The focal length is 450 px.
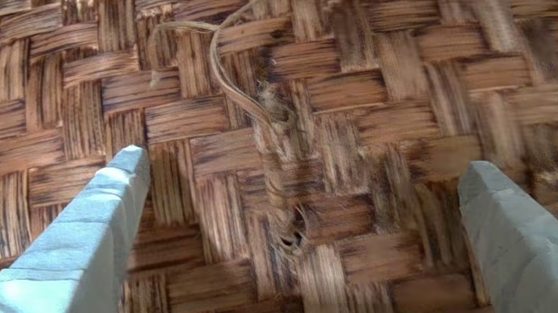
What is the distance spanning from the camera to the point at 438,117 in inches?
5.36

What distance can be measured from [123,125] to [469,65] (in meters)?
0.108

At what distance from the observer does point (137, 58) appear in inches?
5.55

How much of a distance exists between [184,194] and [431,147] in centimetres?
7.4

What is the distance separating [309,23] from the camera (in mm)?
143

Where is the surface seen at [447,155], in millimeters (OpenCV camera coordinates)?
(50, 0, 133)

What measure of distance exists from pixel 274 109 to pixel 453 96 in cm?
5.5

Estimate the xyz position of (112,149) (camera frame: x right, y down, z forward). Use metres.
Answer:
(-0.050, -0.002, 0.134)

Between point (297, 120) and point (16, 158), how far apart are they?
86 millimetres

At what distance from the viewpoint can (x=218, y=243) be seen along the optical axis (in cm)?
12.7

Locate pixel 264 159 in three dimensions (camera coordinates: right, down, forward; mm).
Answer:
(-4, 1, 132)

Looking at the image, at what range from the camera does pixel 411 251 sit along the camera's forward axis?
12.7 cm

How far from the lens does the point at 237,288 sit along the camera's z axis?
0.406 ft

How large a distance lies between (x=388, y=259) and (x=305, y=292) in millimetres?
25

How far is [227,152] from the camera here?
0.436 feet

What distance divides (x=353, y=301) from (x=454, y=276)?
3.0cm

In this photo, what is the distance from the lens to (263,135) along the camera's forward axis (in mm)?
134

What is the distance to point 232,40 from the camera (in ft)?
0.465
